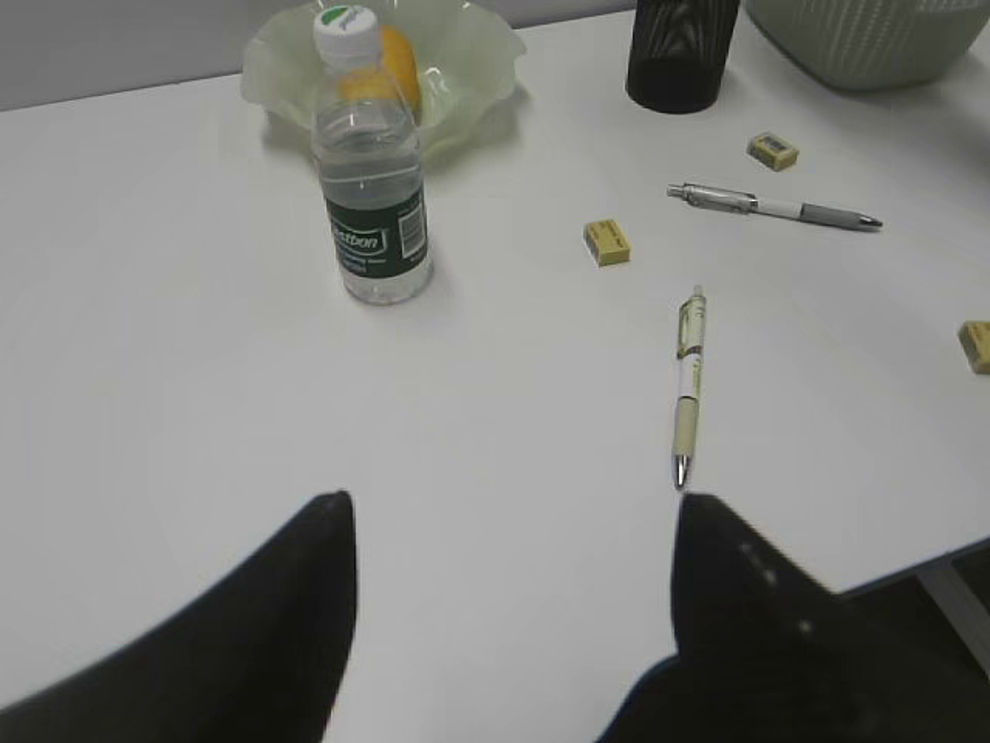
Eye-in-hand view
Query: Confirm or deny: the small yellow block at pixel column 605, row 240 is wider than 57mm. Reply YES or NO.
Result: NO.
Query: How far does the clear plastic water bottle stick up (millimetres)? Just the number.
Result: 168
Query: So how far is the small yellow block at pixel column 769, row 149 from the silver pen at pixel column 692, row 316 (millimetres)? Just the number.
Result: 188
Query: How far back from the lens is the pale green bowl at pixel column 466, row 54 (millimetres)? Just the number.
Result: 638
